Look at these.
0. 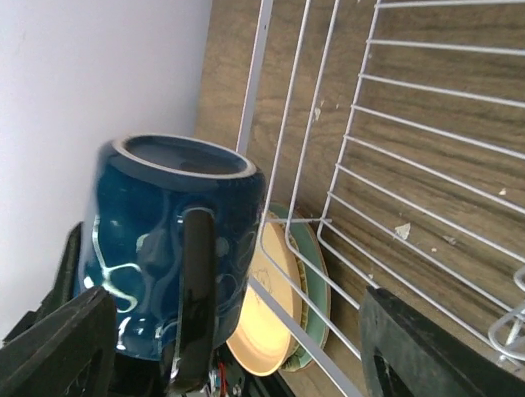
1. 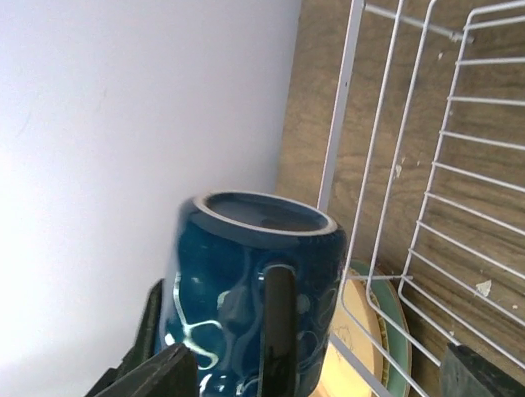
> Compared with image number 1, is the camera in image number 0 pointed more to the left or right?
right
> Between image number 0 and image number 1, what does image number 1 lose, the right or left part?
right
